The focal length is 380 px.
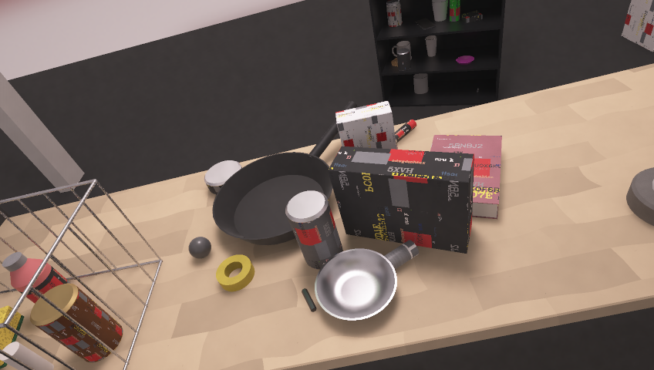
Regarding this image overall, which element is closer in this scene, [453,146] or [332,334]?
[332,334]

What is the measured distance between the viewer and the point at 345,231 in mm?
674

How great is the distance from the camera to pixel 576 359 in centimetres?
115.6

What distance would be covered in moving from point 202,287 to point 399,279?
1.091ft

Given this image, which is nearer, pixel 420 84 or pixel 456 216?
pixel 456 216

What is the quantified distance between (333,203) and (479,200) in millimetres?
261

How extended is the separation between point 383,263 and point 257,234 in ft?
0.830

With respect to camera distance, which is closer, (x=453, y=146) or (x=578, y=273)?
(x=578, y=273)

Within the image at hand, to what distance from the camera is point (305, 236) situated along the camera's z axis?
567mm

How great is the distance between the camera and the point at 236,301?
616 mm

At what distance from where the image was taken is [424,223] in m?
0.573

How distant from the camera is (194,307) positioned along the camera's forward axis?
0.624 m

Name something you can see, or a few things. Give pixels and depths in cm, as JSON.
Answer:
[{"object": "bowl", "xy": [355, 284], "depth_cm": 58.4}, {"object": "ball", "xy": [200, 247], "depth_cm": 67.8}, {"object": "battery", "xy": [402, 253], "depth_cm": 58.2}]

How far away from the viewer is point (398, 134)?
82.0cm

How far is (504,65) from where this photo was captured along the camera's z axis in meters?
2.508

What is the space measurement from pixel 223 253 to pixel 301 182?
0.698ft

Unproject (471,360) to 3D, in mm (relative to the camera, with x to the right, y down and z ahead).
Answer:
(461, 559, 1220)

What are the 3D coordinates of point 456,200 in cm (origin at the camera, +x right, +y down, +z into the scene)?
(17.5, 2.1, 51.9)
